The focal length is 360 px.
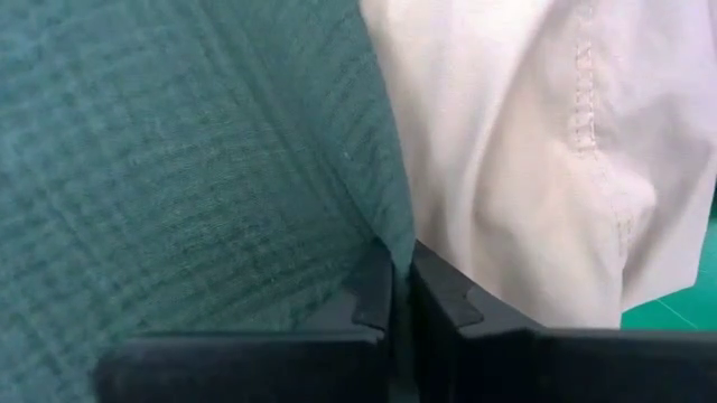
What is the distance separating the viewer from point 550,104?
0.399ft

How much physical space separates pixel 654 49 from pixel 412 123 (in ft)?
0.282

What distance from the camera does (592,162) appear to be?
0.405 feet

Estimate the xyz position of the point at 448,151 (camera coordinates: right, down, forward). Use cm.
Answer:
(2.9, -1.6, 11.6)

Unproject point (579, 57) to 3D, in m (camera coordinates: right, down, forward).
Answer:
(0.073, -0.047, 0.118)

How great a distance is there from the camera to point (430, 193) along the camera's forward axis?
11.7 cm

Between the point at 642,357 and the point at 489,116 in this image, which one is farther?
the point at 489,116

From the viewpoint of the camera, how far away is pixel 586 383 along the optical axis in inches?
1.45

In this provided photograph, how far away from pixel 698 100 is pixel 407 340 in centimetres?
12.9

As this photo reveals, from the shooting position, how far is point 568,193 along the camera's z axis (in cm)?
12.2

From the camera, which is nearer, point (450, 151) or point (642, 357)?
point (642, 357)

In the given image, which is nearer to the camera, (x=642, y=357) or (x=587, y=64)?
(x=642, y=357)

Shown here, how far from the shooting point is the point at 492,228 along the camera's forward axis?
120mm

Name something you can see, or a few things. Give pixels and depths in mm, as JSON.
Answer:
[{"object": "beige garment", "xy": [527, 147], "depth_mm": 123}]

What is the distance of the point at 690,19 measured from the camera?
121 mm

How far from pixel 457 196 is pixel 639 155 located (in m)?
0.070

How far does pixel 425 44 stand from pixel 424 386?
3.80 inches

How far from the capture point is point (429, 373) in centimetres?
7.6
